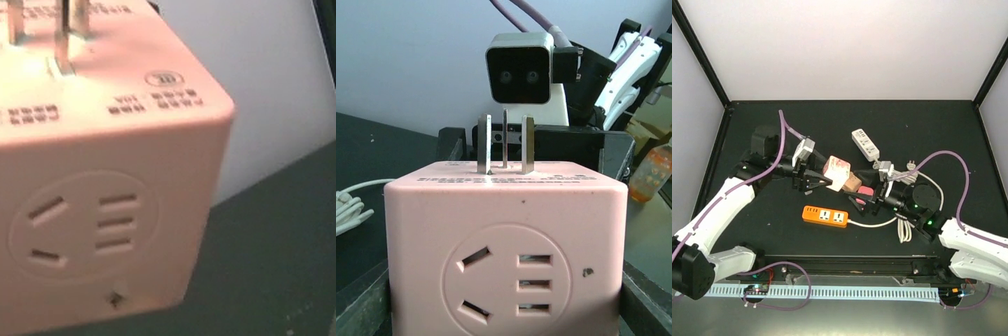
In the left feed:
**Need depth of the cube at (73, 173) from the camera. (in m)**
Somewhere near 0.090 m.

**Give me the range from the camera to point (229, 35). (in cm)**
Point (229, 35) sits about 79.7 cm away.

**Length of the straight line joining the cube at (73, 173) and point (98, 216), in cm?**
Looks like 1.3 cm.

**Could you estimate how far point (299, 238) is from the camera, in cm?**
Looks like 61.6 cm.

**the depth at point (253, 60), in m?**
I'd estimate 0.825 m.

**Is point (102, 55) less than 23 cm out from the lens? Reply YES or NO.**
YES

